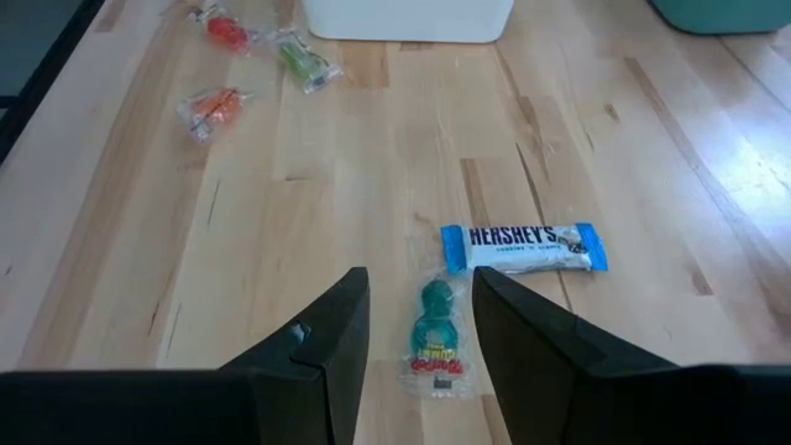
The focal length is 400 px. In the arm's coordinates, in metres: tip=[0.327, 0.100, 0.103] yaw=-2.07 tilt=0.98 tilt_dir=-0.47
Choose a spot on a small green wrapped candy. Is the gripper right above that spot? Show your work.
Small green wrapped candy: at (435, 334)
Where the gripper would land: (422, 388)
Offset right in the picture ≈ 0.007 m
Offset up in the picture ≈ 0.024 m
Picture right, in the arm's axes = (cos(yaw), sin(yaw)) = (cos(-2.07), sin(-2.07)) = (-0.479, -0.878)
Picture up, in the arm's axes = (-sin(yaw), cos(yaw)) = (0.878, -0.479)
Move = offset right × picture right + offset up × picture up = 0.007 × (-0.479, -0.878) + 0.024 × (0.878, -0.479) = (0.018, -0.018) m
Target = tip + move = (0.327, 0.100) + (0.018, -0.018) = (0.345, 0.082) m
Distance to move = √(0.018² + (-0.018)²) = 0.025 m
Lined up (within 0.02 m)? 0.025 ≥ 0.02, so no
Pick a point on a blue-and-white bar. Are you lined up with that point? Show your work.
Blue-and-white bar: at (525, 247)
Where the gripper would land: (422, 388)
Offset right in the picture ≈ 0.061 m
Offset up in the picture ≈ 0.073 m
Picture right, in the arm's axes = (cos(yaw), sin(yaw)) = (cos(-2.07), sin(-2.07)) = (-0.479, -0.878)
Picture up, in the arm's axes = (-sin(yaw), cos(yaw)) = (0.878, -0.479)
Move = offset right × picture right + offset up × picture up = 0.061 × (-0.479, -0.878) + 0.073 × (0.878, -0.479) = (0.035, -0.089) m
Target = tip + move = (0.327, 0.100) + (0.035, -0.089) = (0.362, 0.011) m
Distance to move = √(0.035² + (-0.089)²) = 0.096 m
Lined up (within 0.02 m)? 0.096 ≥ 0.02, so no
